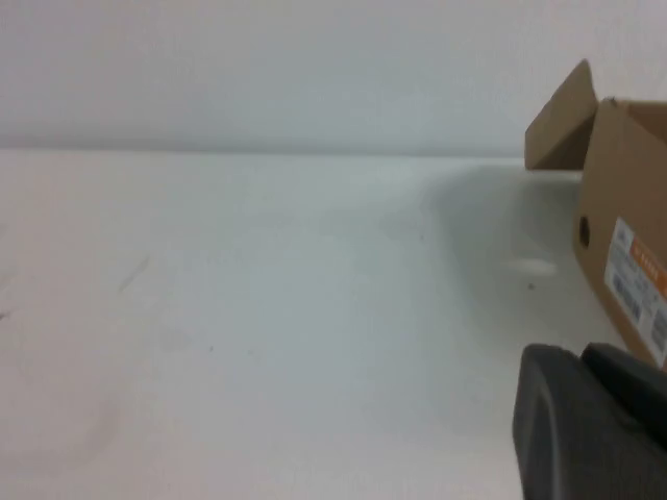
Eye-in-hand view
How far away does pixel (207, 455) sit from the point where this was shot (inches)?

Around 13.1 inches

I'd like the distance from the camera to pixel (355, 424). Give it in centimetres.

Around 35.7 centimetres

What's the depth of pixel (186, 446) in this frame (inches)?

Around 13.3 inches

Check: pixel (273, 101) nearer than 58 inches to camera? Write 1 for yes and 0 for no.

1

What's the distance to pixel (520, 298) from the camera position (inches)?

Around 18.6 inches

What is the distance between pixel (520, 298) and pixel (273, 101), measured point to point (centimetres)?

Around 35.6 centimetres

